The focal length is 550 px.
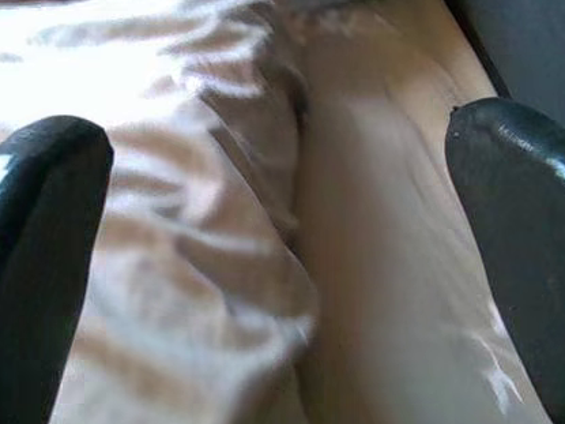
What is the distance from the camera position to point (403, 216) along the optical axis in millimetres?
430

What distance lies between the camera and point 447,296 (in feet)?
1.249

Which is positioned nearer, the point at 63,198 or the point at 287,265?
the point at 63,198

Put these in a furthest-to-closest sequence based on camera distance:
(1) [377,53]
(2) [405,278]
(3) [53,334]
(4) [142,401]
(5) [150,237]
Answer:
1. (1) [377,53]
2. (2) [405,278]
3. (5) [150,237]
4. (4) [142,401]
5. (3) [53,334]

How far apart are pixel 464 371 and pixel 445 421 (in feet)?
0.120

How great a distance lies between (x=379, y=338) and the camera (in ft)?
1.181

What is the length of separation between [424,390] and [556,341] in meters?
0.284

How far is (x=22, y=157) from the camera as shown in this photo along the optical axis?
0.070 metres

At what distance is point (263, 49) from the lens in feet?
1.311

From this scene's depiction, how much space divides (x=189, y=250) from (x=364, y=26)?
435 millimetres

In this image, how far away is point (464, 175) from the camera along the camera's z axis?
0.096 meters

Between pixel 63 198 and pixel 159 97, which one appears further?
pixel 159 97

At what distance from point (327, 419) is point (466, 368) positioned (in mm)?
95

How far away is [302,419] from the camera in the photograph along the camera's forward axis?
309mm

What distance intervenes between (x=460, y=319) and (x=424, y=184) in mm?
127

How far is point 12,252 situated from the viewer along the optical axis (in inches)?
2.42

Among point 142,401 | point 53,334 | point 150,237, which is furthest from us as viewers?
point 150,237

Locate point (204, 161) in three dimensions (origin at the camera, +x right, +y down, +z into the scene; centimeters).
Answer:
(-4.0, -2.7, 28.6)

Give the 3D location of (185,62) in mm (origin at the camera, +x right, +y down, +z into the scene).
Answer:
(-65, -101, 366)

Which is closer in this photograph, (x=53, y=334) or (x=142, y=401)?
(x=53, y=334)

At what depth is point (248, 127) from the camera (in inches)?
13.34

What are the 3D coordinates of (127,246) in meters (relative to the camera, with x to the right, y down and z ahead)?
(-0.071, 0.015, 0.252)

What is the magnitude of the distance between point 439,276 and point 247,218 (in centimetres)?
18.2
